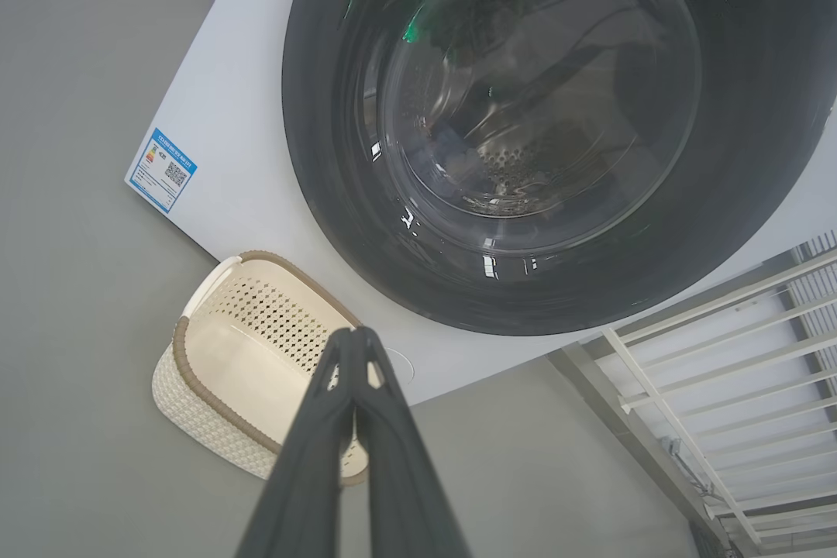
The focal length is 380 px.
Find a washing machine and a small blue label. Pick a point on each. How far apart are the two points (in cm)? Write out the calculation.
Washing machine: pixel (521, 165), depth ≈ 40.0 cm
Small blue label: pixel (166, 169), depth ≈ 48.4 cm
Gap across the image ≈ 42.3 cm
Depth gap = 48.4 − 40.0 = 8.4 cm
Distance = √(gap across the image² + depth gap²) = √(42.3² + 8.4²) = 43.1 cm
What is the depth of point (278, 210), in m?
0.491
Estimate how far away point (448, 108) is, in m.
0.385
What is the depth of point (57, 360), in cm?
36.8
